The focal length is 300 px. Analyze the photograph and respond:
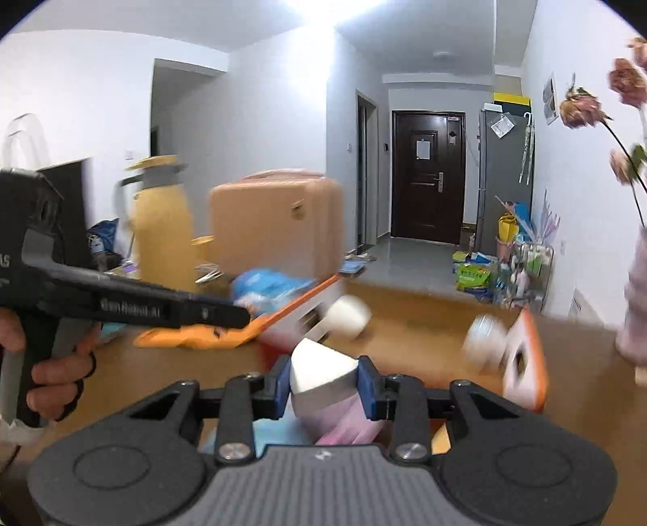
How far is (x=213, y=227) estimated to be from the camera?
67.2cm

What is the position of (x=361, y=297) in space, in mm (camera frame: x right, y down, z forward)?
(64, 8, 519)

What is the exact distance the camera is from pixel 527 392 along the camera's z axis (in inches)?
9.51

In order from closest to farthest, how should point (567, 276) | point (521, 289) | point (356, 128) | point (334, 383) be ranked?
point (334, 383)
point (567, 276)
point (521, 289)
point (356, 128)

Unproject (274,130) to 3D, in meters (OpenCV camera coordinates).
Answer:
(-0.520, -1.673, 2.754)

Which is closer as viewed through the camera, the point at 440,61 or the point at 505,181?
the point at 505,181

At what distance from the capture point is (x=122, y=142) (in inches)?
79.46

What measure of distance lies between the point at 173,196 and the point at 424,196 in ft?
14.482

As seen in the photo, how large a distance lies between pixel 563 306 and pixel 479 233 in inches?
62.26

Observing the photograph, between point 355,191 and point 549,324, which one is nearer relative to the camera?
point 549,324

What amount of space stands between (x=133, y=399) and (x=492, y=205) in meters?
3.023

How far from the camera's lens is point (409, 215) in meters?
4.532

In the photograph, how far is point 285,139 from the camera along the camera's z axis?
2742mm

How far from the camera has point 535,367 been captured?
0.835ft

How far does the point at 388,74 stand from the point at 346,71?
4.710 ft

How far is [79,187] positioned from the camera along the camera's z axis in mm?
369

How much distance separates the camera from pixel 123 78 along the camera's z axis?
1.744 meters

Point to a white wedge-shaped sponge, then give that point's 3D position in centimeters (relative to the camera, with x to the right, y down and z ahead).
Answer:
(321, 374), at (-0.2, 3.7, 13.3)
